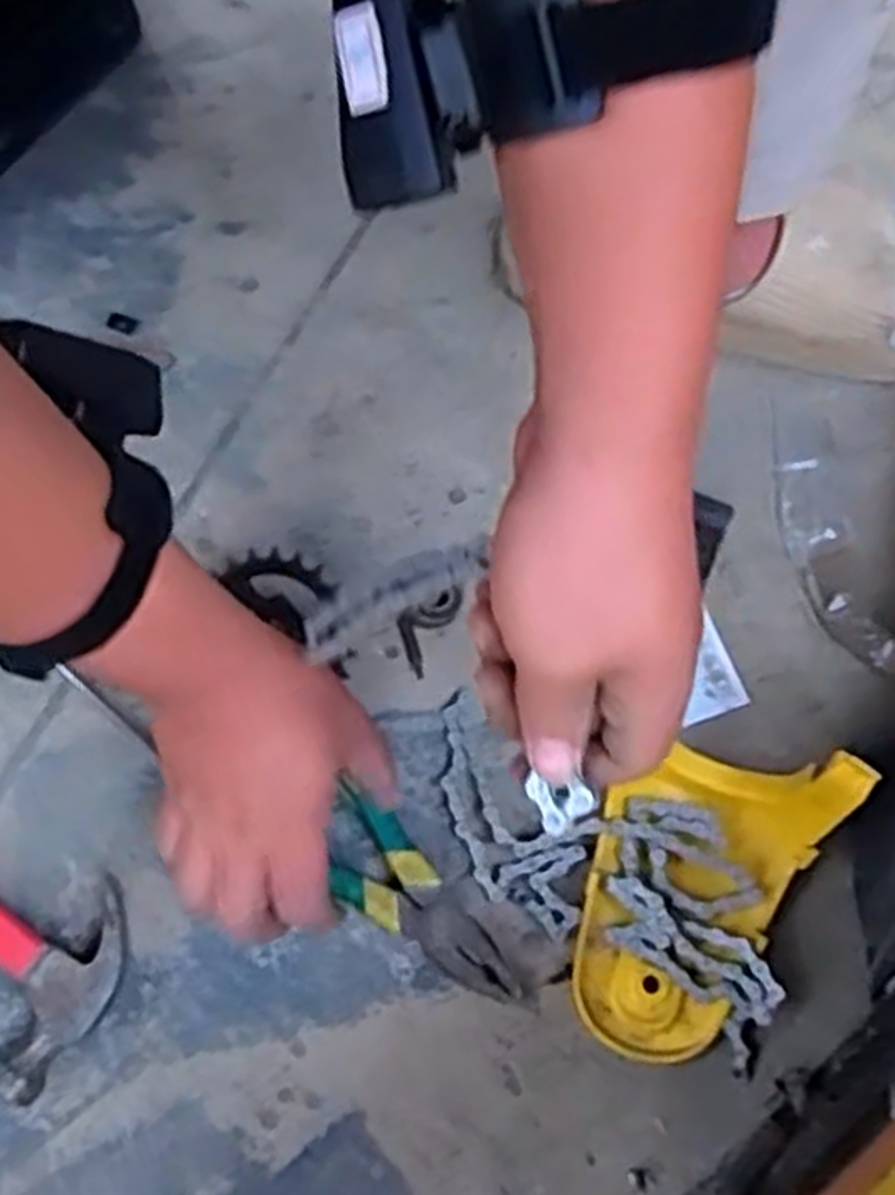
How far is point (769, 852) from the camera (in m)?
0.504
